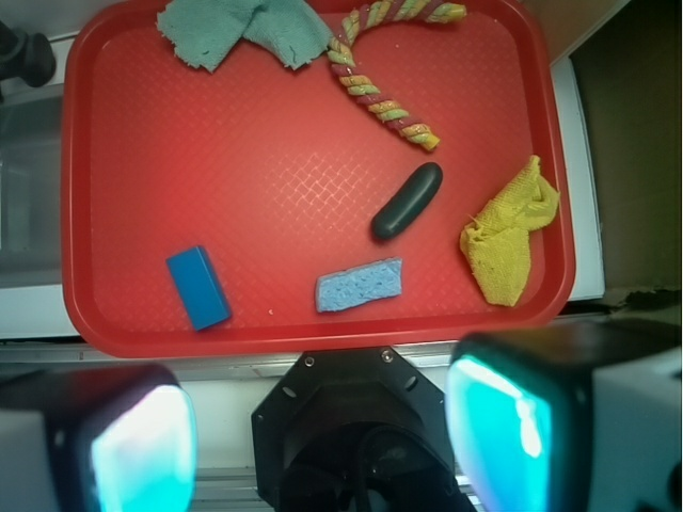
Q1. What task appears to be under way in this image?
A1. Picking up or sorting small objects with a gripper

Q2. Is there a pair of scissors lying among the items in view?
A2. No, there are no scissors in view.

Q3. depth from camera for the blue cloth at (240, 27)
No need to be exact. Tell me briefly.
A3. The depth is 27 centimeters.

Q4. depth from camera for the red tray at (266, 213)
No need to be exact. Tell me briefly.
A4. Depth: 27 centimeters.

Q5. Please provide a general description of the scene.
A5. A red tray is viewed from above, holding a teal cloth, a multicoloured twisted rope, a dark rounded object, a yellow cloth, a light blue sponge-like piece and a blue block. Parts of a gripper with glowing cyan surfaces appear along the lower edge of the view.

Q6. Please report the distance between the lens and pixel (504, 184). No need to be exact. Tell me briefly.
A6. 28 centimeters from the camera.

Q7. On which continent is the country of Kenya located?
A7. Kenya is located in Africa.

